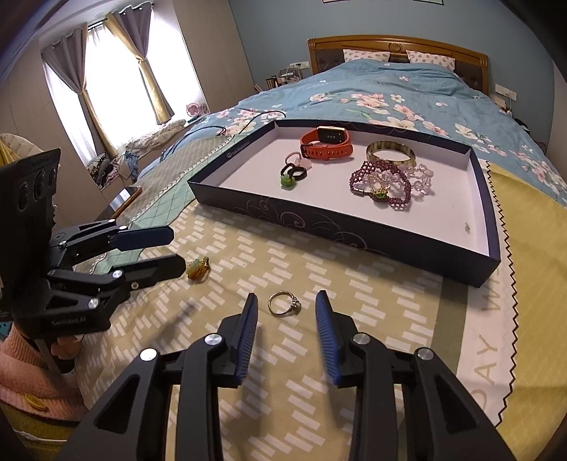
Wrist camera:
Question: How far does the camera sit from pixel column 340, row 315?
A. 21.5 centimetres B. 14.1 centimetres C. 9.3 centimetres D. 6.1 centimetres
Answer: C

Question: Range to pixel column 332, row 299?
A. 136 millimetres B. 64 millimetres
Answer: A

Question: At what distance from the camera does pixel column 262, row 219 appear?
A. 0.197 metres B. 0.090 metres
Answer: A

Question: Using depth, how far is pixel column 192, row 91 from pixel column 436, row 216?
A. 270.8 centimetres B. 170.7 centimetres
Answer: A

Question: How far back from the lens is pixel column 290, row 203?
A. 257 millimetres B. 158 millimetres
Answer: B

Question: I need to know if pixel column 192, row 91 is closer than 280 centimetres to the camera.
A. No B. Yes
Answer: B

